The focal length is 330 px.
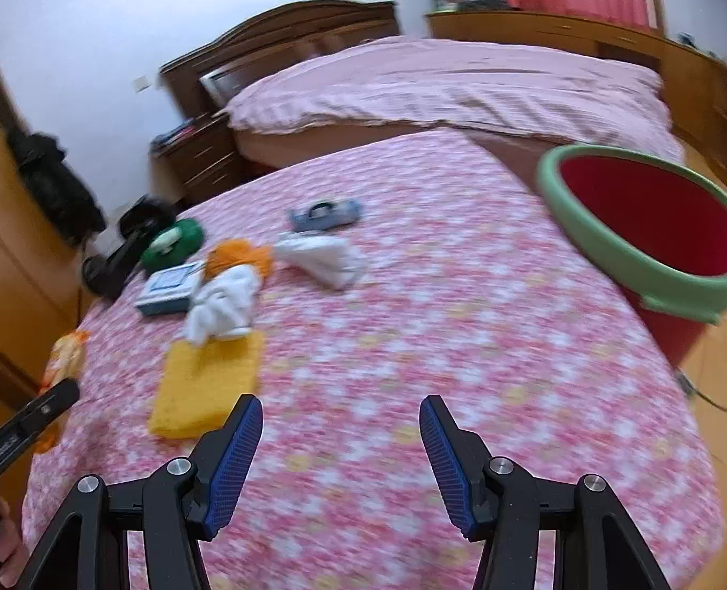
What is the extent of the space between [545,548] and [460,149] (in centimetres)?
39.8

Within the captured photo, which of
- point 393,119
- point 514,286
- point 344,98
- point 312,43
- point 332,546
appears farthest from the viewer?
point 312,43

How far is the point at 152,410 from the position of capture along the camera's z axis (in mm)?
208

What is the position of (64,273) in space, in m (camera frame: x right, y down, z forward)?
(-1.101, -0.102, 0.856)

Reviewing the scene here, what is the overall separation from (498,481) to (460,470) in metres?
0.010

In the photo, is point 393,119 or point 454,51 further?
point 454,51

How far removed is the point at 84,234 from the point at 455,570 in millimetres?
1865

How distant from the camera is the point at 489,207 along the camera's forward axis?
272 millimetres

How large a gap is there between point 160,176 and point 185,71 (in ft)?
2.299

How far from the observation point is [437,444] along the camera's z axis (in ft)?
0.292

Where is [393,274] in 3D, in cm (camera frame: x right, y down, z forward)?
(2.2, -1.5, 24.4)

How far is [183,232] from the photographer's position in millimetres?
352

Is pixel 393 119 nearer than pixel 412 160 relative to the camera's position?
No

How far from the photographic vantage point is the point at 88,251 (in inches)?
52.11

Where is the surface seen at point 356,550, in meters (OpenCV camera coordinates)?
(-0.001, 0.119, 0.121)

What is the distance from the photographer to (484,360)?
178 millimetres

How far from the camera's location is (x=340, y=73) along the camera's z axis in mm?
1494

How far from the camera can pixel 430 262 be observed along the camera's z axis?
9.61 inches

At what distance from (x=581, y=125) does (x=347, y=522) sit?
0.790 m

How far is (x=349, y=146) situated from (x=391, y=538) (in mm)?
1122

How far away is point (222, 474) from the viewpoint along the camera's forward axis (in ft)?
0.225

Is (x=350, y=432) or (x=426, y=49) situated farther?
(x=426, y=49)

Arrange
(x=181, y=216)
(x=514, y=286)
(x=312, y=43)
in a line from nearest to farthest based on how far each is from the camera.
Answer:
(x=514, y=286) → (x=181, y=216) → (x=312, y=43)
